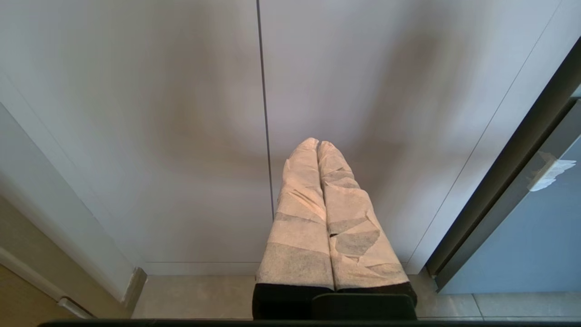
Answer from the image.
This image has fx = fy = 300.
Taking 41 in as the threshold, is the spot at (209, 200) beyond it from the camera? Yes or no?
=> no
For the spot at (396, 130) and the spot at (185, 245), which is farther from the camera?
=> It would be the spot at (185, 245).
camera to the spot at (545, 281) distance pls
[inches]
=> 37.9 in.
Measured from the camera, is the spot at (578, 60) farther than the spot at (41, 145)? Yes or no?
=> no
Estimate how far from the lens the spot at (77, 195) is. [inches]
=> The camera is 27.7 in from the spot at (77, 195).
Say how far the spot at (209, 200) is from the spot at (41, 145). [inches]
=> Straight line: 13.9 in.
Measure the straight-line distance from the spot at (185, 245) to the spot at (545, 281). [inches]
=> 45.7 in
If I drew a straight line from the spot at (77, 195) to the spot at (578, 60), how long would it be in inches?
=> 41.2 in or so.
